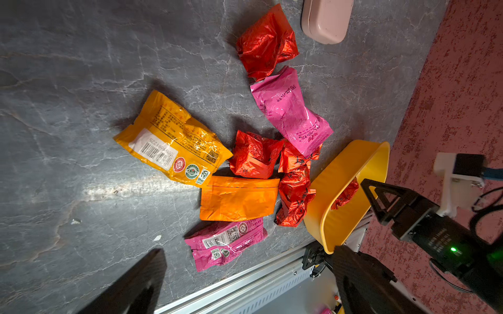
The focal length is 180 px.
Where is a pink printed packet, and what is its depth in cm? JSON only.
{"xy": [225, 242], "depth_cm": 23.4}
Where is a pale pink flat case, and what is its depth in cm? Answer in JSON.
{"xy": [326, 19], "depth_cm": 22.3}
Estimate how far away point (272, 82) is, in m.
0.207
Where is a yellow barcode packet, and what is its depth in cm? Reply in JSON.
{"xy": [174, 144], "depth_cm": 16.2}
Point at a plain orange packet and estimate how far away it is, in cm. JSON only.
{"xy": [239, 201], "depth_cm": 23.3}
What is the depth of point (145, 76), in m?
0.161
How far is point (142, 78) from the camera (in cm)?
16.0
